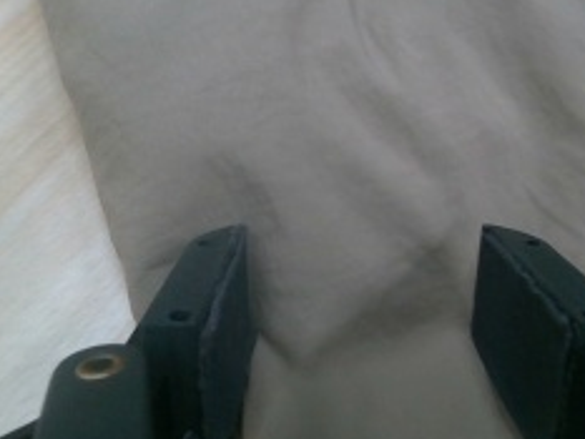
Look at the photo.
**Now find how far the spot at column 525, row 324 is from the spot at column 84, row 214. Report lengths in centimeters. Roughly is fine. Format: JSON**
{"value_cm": 9}

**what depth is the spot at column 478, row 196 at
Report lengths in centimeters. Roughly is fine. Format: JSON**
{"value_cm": 12}

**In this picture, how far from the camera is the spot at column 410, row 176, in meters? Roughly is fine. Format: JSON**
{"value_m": 0.12}

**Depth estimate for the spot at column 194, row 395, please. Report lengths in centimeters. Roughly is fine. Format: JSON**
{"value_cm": 7}

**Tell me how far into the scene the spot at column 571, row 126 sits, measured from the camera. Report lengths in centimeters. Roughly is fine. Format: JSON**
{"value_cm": 13}

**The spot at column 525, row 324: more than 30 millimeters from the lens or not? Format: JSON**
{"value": true}

